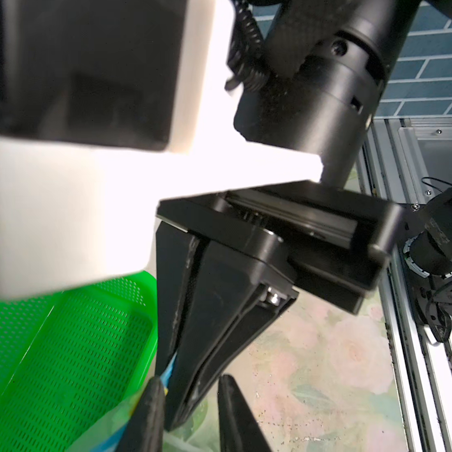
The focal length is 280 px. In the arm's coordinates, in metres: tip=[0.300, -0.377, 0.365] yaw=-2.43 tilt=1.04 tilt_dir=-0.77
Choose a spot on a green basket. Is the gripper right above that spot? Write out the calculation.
Green basket: pixel (49, 358)
Going straight down, the gripper lands at: (192, 381)
Gap right in the image ≈ -0.274 m
Gap up in the image ≈ 0.058 m
Image right, in the arm's axes = (cos(yaw), sin(yaw)) = (cos(-2.43), sin(-2.43)) = (-0.757, -0.653)
Image up, in the arm's axes = (-sin(yaw), cos(yaw)) = (0.653, -0.757)
Move = gap right · image right + gap up · image up = -0.274 · (-0.757, -0.653) + 0.058 · (0.653, -0.757) = (0.245, 0.135) m
New position = tip + move = (0.300, -0.377) + (0.245, 0.135) = (0.545, -0.242) m
Distance to move = √(0.245² + 0.135²) = 0.280 m
Lined up (within 0.02 m)? 0.280 ≥ 0.02, so no
